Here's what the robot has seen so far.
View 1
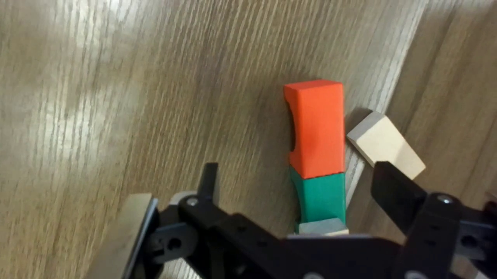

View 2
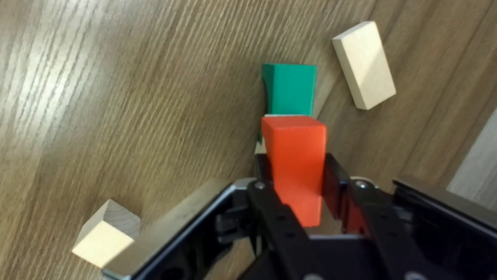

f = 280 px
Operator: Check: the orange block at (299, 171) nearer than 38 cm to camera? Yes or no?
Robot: Yes.
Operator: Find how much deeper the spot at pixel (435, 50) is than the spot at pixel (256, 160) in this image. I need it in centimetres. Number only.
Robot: 6.9
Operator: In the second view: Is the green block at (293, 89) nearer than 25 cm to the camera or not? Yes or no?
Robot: Yes.
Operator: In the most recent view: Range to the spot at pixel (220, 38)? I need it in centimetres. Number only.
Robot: 19.8
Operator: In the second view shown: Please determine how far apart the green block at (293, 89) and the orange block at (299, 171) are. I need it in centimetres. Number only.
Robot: 5.9
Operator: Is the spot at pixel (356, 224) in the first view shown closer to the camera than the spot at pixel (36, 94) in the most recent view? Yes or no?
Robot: No.
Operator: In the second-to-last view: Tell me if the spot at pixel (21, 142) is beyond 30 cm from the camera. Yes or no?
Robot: No.
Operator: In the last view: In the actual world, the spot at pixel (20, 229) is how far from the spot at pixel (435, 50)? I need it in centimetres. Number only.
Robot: 35.0
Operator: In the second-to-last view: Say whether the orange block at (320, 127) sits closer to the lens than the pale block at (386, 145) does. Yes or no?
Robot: Yes.
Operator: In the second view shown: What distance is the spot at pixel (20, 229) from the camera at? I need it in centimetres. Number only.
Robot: 20.6
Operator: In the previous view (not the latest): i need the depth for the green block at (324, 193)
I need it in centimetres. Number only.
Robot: 19.5
